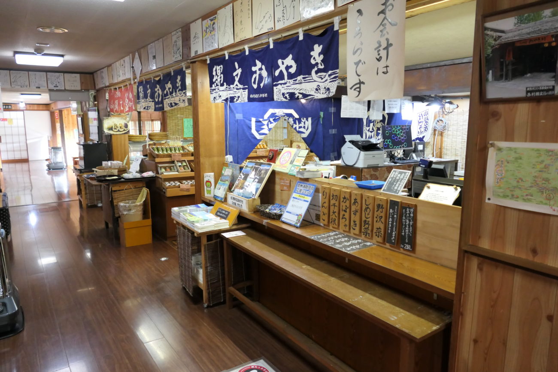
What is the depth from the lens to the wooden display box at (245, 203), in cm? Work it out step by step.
Opposite edges: (226, 198), (260, 204)
Physical size across the line of sight: about 27.0 cm
Size in the image = sqrt((260 - 226)^2 + (204 - 198)^2) = 35 px
Focal length: about 390 px
Depth = focal length * physical size / size in the image = 390 * 27.0 / 35 = 300.9 cm
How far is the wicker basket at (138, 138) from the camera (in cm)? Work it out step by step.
Opposite edges: (128, 138), (146, 138)
Physical size across the line of sight: about 33.4 cm
Size in the image = 146 - 128 = 18 px
Depth = focal length * physical size / size in the image = 390 * 33.4 / 18 = 723.7 cm
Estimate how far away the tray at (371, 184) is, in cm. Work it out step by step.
Opposite edges: (355, 183), (384, 183)
Physical size across the line of sight: about 17.8 cm
Size in the image = 384 - 355 = 29 px
Depth = focal length * physical size / size in the image = 390 * 17.8 / 29 = 239.4 cm
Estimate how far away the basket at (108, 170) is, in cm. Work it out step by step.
Opposite edges: (94, 170), (127, 169)
Physical size across the line of sight: about 44.9 cm
Size in the image = sqrt((127 - 94)^2 + (170 - 169)^2) = 33 px
Depth = focal length * physical size / size in the image = 390 * 44.9 / 33 = 530.6 cm
